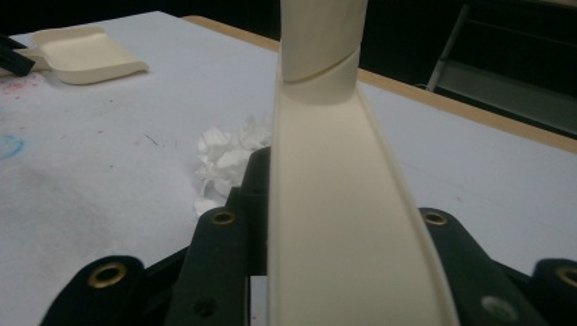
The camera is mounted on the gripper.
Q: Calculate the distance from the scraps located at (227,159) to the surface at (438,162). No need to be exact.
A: 0.22 meters
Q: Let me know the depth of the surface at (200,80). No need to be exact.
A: 0.40 meters
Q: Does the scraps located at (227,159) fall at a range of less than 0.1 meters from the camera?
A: no
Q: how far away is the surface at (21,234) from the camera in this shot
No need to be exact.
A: 0.20 meters
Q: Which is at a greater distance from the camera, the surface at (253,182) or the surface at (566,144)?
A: the surface at (566,144)
